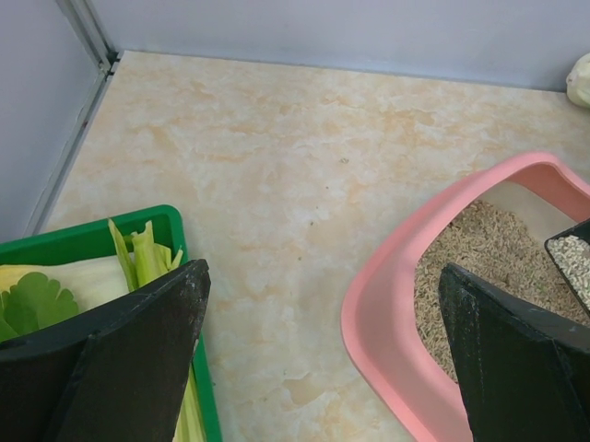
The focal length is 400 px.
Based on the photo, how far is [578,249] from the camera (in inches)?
11.01

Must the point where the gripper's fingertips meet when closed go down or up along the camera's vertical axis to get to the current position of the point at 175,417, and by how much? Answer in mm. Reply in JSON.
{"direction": "down", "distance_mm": 39}

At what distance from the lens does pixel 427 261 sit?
1.411ft

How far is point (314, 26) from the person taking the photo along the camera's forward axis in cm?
57.1

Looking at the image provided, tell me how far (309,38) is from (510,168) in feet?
1.23

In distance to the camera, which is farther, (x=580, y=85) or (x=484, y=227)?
(x=580, y=85)

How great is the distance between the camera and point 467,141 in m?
0.54

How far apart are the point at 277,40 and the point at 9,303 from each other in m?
0.48

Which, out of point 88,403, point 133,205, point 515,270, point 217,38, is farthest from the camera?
point 217,38

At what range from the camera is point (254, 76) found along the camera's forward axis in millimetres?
603

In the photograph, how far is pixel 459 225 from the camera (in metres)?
0.45

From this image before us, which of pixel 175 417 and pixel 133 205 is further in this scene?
pixel 133 205

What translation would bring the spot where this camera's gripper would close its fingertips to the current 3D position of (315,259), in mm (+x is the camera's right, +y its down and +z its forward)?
(15, 25, 317)

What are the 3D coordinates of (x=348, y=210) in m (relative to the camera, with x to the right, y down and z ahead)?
(0.067, -0.013, 0.495)

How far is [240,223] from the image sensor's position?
0.49 m

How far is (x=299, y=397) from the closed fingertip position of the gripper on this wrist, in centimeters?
29.5

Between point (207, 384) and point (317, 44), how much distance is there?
1.603ft

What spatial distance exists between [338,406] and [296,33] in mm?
501

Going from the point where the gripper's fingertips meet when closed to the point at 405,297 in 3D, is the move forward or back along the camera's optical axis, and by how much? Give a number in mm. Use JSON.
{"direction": "forward", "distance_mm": 135}

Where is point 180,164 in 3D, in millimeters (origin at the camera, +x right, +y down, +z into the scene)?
(-149, -74, 531)

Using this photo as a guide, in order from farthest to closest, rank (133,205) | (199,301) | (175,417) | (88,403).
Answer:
(133,205)
(199,301)
(175,417)
(88,403)

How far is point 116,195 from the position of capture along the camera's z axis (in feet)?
1.67

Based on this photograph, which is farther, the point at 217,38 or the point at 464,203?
the point at 217,38

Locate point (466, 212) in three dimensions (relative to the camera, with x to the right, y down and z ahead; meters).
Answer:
(0.199, -0.010, 0.451)

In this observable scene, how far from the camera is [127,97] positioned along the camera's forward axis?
0.59 m

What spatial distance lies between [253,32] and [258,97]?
9.9 centimetres

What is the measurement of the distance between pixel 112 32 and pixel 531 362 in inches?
27.92
